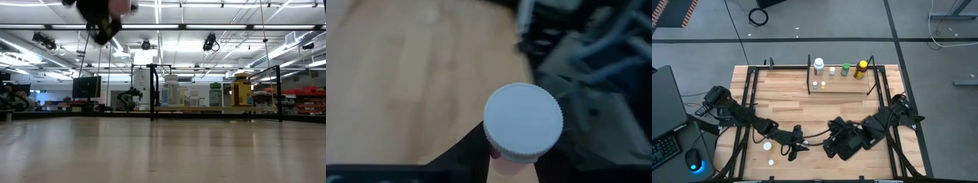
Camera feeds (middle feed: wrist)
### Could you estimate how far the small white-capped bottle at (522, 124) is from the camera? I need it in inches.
2.7 inches

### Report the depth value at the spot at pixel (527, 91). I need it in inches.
2.9 inches

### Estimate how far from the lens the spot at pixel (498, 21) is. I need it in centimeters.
48.9 centimeters

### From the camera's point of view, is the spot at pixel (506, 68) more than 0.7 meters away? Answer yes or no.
no

